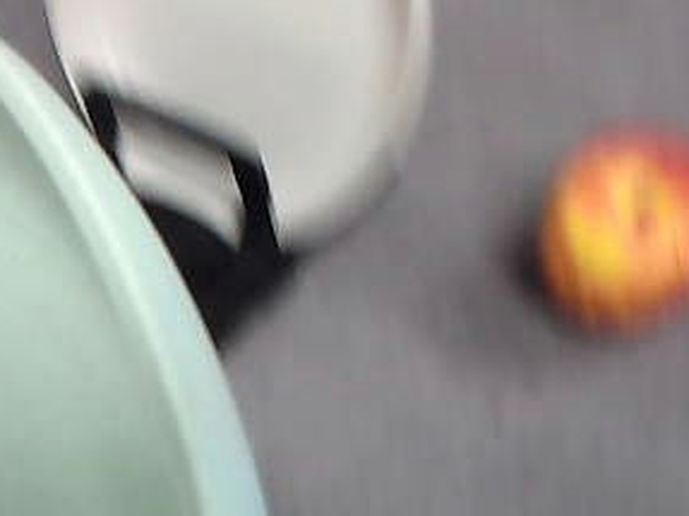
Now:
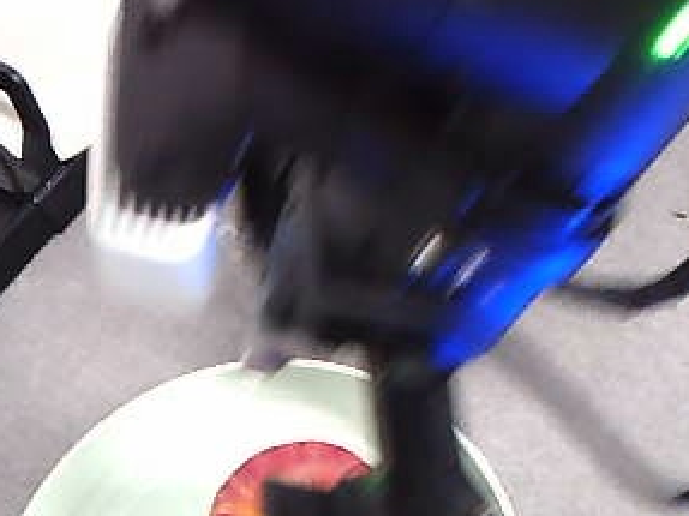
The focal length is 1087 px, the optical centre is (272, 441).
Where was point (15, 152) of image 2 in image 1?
[221, 231]
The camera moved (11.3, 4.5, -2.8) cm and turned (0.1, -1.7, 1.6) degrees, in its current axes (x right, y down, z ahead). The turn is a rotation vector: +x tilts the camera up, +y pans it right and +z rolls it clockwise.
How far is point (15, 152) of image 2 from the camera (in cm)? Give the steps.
Same point in image 1: (221, 231)
Lens distortion: small
Corrected for the turn = (221, 231) rotated by (-0.1, 1.7, -1.6) degrees = (247, 234)
Disparity in x = 247 − 15 = 232 px
Pixels from centre = 247 − 272 = -25 px
Depth = (focal length × move right − pixels from centre × move ahead) / disparity = (1087 × 11.3 − (-25) × (-2.8)) / 232 = (12283.1 − 70) / 232 = 12213.1 / 232 = 52.6 cm
